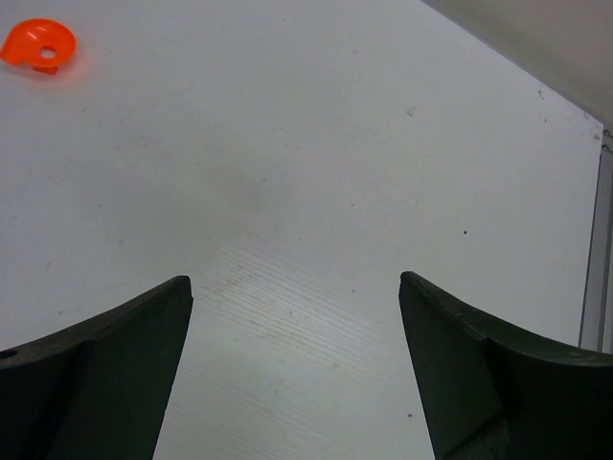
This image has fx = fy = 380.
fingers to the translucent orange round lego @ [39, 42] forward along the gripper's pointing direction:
23 cm
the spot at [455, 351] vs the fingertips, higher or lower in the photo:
Lower
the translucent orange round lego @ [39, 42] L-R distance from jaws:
Left: 21 cm
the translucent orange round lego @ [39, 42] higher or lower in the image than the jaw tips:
Higher
